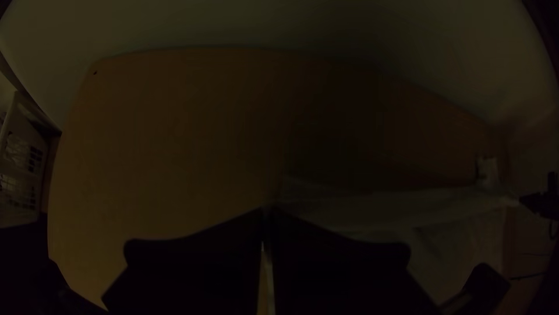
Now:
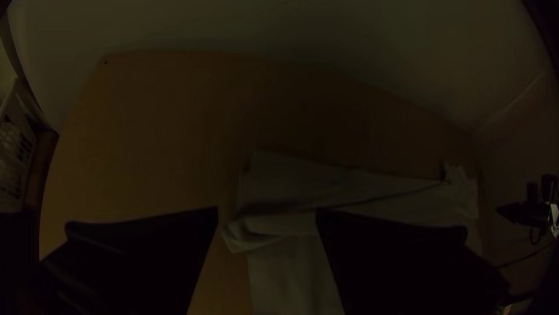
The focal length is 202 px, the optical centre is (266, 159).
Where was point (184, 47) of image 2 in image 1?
[189, 44]
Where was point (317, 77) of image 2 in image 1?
[365, 83]
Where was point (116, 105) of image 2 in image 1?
[106, 137]
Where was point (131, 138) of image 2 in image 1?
[126, 186]
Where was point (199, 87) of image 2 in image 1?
[208, 107]
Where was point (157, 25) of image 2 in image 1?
[150, 21]
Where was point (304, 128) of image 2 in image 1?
[351, 165]
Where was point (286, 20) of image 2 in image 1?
[325, 6]
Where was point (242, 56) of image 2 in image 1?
[267, 54]
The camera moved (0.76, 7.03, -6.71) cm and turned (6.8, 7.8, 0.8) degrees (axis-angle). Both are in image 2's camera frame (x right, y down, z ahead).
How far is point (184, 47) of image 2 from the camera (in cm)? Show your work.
In image 1: (189, 44)
Lens distortion: too large to triangulate
Depth by eye ≈ 29.4 cm
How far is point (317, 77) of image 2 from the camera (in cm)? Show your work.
In image 1: (365, 83)
Lens distortion: too large to triangulate
Depth by eye ≈ 32.7 cm
